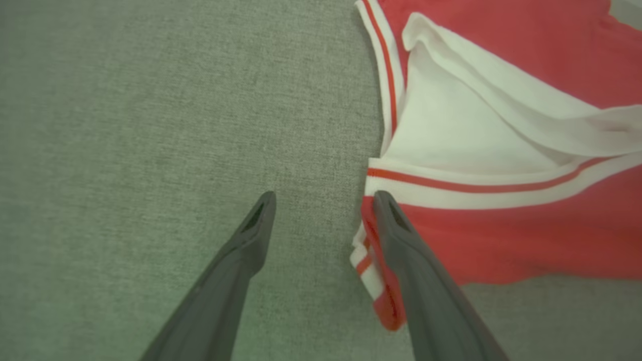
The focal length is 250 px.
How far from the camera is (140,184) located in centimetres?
10.5

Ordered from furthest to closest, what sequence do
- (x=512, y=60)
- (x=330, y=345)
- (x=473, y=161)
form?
(x=512, y=60), (x=473, y=161), (x=330, y=345)

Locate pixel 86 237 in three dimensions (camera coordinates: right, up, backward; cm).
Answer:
(-9.8, -2.4, -9.7)

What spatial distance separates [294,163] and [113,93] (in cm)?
9.3

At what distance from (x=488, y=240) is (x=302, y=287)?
0.09 meters

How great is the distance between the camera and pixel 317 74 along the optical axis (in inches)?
5.24

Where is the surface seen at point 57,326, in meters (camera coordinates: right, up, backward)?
(-0.106, -0.059, -0.089)

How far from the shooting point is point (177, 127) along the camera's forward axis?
0.375 ft

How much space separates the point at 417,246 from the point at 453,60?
0.11 metres

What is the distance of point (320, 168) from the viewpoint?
118mm

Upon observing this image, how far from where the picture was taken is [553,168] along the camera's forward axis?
124mm

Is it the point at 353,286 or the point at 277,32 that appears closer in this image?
the point at 353,286

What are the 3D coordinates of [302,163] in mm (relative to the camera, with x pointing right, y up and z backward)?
(-9, 8, -117)

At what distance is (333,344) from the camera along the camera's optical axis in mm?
100

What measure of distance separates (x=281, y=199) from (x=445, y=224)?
78 millimetres

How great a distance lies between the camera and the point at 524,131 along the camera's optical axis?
4.99 inches

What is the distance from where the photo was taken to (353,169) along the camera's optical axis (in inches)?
4.71

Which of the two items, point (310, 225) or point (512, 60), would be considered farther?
point (512, 60)

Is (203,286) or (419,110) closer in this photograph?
(203,286)

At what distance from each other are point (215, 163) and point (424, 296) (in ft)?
0.32

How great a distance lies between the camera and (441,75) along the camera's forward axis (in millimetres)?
133

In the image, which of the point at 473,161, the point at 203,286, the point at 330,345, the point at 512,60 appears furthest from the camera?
the point at 512,60

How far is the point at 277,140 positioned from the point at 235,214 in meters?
0.04
